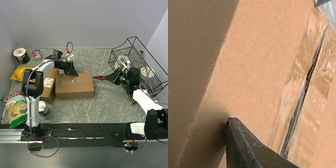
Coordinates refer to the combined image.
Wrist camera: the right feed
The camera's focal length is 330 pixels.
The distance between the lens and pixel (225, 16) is 0.16 meters.
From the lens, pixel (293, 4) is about 0.20 meters away.
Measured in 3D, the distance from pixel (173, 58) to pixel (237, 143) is 0.07 meters.
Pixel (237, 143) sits 0.11 meters from the camera.
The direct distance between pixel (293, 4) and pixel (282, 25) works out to 0.02 meters.
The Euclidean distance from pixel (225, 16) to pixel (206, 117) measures 0.05 meters.
